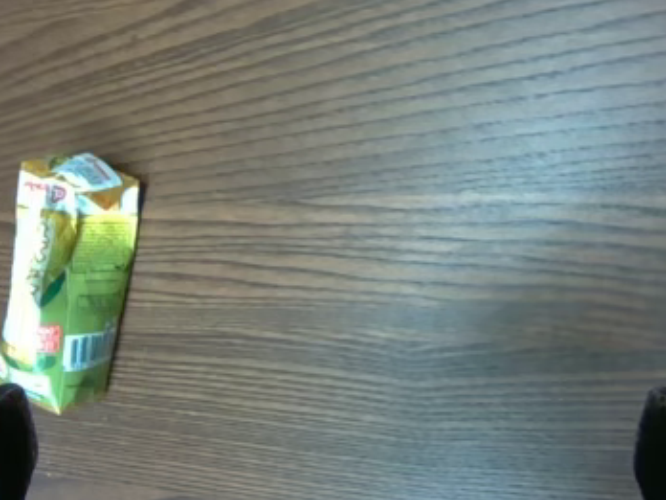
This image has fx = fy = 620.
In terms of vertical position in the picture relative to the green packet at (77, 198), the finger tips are further down.
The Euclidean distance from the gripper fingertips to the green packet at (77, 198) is 0.277 m.
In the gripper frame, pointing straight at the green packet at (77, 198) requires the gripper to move down.
